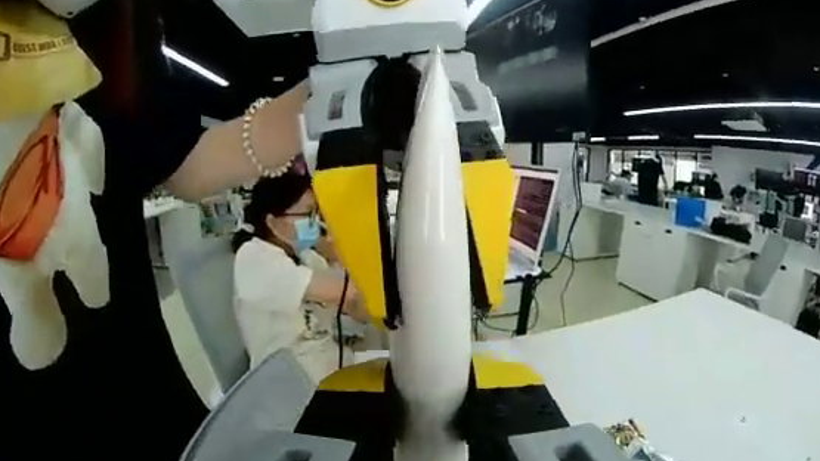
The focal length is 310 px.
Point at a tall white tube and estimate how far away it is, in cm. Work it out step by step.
Position in the image: (432, 339)
Edge pixels: (401, 295), (470, 295)
Apparent span = 470 − 401 = 69 px
Actual span ≈ 1.8 cm
Distance from the camera = focal length × actual span / apparent span = 310 × 1.8 / 69 = 8.1 cm
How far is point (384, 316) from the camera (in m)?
0.076
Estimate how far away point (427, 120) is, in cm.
8.1
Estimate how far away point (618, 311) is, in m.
2.186
